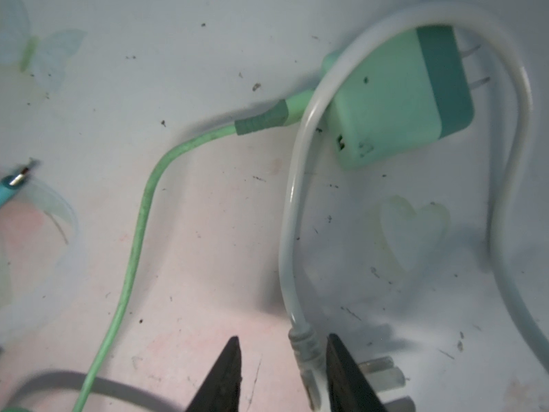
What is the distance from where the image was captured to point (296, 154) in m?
0.104

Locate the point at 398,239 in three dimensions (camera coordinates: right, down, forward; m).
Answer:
(0.060, 0.015, 0.110)

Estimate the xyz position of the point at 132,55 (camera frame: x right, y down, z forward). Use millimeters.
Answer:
(-66, -65, 113)

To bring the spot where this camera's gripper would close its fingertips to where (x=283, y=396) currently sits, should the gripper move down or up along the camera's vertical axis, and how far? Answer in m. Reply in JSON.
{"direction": "down", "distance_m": 0.035}

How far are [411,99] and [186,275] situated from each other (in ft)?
0.388

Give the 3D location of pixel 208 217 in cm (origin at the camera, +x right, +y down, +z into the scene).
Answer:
(-3.2, 0.6, 11.3)

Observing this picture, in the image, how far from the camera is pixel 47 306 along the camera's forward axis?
0.381ft

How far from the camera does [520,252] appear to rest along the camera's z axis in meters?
0.108

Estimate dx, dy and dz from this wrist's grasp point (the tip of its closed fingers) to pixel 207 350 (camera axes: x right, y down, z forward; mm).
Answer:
(-35, 13, 22)

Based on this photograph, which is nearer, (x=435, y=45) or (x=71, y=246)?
(x=435, y=45)

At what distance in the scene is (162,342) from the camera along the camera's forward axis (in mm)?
114

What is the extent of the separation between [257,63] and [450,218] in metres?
0.114

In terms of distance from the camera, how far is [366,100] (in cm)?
8.4

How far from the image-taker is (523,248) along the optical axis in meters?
0.108

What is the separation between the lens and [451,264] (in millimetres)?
109

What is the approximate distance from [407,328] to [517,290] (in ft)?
0.184

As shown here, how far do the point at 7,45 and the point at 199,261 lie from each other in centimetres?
13.0

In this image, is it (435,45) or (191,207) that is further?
(191,207)

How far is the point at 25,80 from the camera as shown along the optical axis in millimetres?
115

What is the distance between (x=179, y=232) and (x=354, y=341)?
0.324 feet

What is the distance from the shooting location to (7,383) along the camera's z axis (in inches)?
4.62

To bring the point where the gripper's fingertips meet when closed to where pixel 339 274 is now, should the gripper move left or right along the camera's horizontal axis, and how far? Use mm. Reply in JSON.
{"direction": "right", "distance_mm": 30}

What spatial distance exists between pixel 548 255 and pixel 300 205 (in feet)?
0.399

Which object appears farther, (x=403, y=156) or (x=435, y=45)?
(x=403, y=156)

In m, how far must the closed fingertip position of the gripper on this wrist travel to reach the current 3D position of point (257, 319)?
0.023
